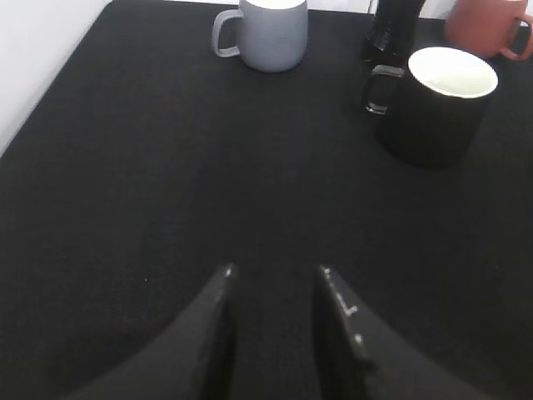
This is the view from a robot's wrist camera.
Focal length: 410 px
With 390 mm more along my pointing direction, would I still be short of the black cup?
No
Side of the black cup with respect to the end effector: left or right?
Right
